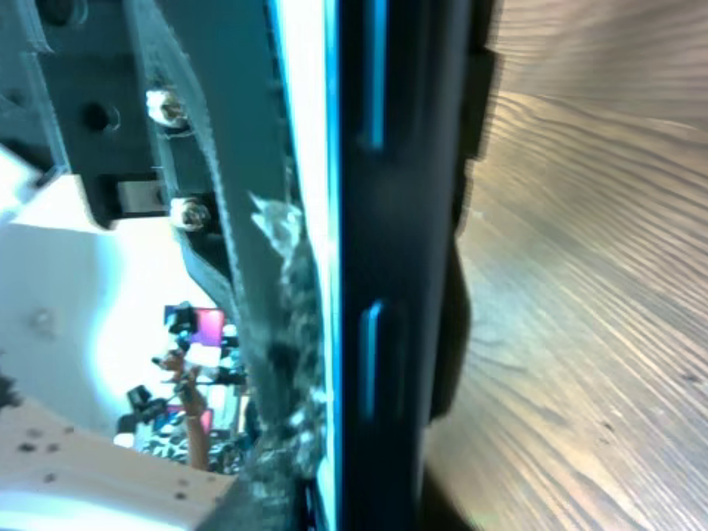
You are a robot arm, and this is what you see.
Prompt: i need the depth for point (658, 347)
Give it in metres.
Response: About 0.218 metres

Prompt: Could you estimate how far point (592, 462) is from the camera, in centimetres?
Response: About 24.9 centimetres

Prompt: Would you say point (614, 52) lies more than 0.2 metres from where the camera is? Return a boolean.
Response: True

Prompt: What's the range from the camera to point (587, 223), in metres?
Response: About 0.270 metres

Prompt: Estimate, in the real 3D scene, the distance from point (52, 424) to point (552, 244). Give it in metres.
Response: About 0.342 metres

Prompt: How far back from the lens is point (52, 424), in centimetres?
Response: About 31.0 centimetres

